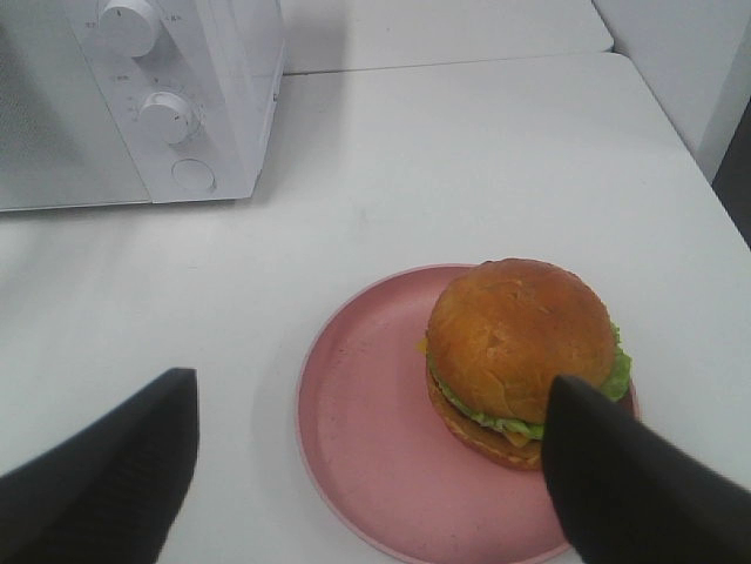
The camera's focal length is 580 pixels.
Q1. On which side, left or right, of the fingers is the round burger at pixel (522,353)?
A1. Right.

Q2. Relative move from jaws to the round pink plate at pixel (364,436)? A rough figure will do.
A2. Left 0 cm, then down 17 cm, then forward 21 cm.

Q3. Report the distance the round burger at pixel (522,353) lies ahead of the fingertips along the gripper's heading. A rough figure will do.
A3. Around 17 cm.

